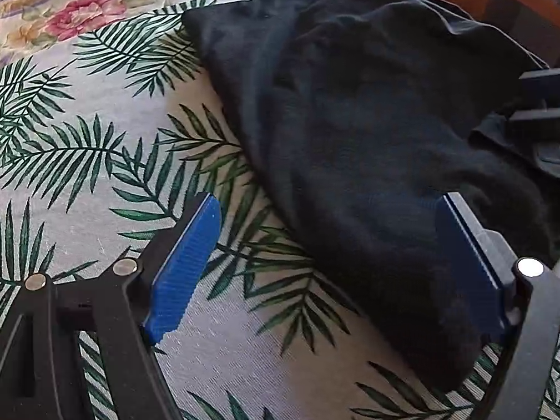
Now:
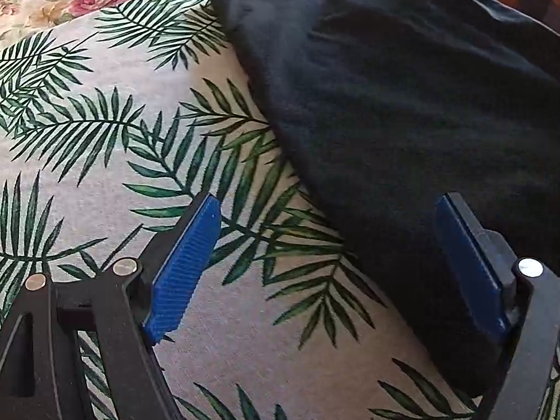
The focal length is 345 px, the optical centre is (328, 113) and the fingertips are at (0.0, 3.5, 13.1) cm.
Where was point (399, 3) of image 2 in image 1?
[366, 21]
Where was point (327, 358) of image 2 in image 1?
[308, 363]
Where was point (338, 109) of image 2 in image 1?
[310, 130]
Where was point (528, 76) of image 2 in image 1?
[490, 86]
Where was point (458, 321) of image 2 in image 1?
[433, 325]
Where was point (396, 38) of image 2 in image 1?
[363, 57]
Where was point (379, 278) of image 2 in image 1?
[352, 289]
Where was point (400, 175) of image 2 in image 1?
[371, 189]
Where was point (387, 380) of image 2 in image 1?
[365, 382]
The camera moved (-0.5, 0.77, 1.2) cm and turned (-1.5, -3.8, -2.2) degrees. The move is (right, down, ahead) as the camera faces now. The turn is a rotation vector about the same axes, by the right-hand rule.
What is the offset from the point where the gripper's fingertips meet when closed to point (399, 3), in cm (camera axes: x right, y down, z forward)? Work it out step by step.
Same point in image 1: (366, 21)
Lens distortion: too large to triangulate
Estimated depth ≈ 28.0 cm
Right of the camera ≈ 6.1 cm
Down from the camera ≈ -9.5 cm
Offset = (right, down, depth) − fingertips = (6.1, -9.5, 28.0) − (0.0, 3.5, 13.1) = (6.1, -13.0, 14.9) cm
Between the fingers? no
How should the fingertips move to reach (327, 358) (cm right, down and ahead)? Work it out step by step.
Same point in image 1: (308, 363)
Lens distortion: too large to triangulate
Estimated depth ≈ 12.2 cm
Right of the camera ≈ 0.0 cm
Down from the camera ≈ 10.6 cm
Offset = (right, down, depth) − fingertips = (0.0, 10.6, 12.2) − (0.0, 3.5, 13.1) = (0.0, 7.1, -0.9) cm
Between the fingers? no
